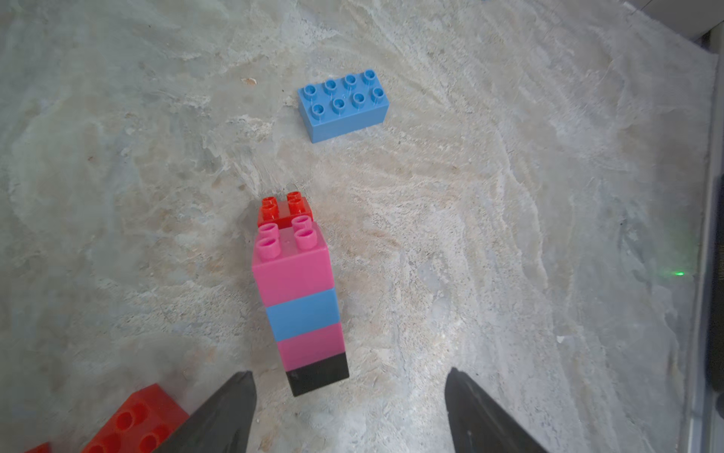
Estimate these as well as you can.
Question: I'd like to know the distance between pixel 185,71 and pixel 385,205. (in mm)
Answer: Roughly 172 millimetres.

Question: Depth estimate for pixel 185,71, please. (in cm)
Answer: Roughly 18.5 centimetres.

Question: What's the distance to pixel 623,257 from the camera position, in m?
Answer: Roughly 0.211 metres.

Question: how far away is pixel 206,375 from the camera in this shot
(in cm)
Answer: Roughly 14.2 centimetres.

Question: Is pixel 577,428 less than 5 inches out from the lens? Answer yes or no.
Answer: No.

